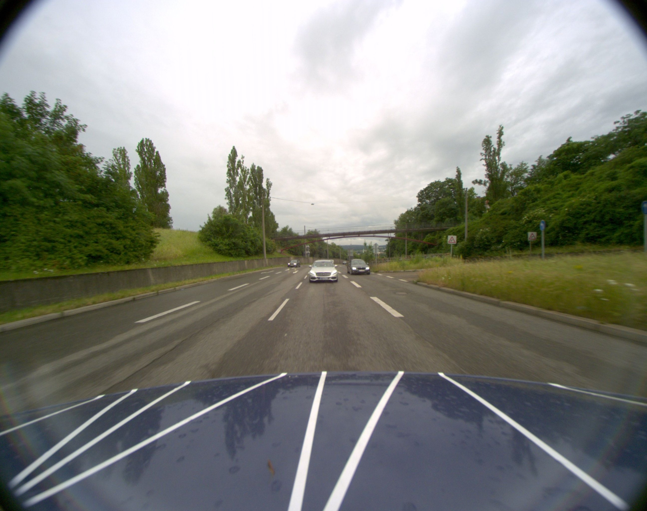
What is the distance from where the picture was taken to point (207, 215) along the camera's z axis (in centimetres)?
2572

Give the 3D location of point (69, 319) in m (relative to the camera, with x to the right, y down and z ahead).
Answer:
(-7.99, 1.91, 7.11)

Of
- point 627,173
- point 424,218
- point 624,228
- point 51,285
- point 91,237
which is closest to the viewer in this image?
point 51,285

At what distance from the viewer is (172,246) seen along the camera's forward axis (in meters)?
21.6

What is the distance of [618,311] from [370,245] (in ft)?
72.4

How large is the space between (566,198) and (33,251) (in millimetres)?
42943

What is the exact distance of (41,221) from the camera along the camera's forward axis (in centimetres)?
963

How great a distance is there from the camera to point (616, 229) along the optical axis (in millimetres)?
18846

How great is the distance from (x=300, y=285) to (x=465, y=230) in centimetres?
3842

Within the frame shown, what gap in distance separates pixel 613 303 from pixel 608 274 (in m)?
2.46

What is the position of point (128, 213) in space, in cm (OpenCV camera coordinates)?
(-1215, -272, 1405)

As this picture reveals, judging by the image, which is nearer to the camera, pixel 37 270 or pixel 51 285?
pixel 51 285

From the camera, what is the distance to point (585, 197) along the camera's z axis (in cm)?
2240

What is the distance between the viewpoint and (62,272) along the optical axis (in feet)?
31.1

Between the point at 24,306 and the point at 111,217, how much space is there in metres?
7.08

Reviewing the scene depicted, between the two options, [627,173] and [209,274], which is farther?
[627,173]

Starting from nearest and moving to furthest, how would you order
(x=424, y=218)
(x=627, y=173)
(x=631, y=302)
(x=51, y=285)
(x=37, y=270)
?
(x=631, y=302) → (x=51, y=285) → (x=37, y=270) → (x=627, y=173) → (x=424, y=218)

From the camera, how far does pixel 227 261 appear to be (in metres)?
23.2

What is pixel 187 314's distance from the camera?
7.24m

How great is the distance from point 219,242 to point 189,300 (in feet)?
56.5

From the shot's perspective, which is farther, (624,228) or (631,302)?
(624,228)

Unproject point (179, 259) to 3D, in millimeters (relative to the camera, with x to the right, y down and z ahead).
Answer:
(-12346, 104, 19304)

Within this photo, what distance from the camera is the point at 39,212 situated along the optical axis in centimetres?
1009
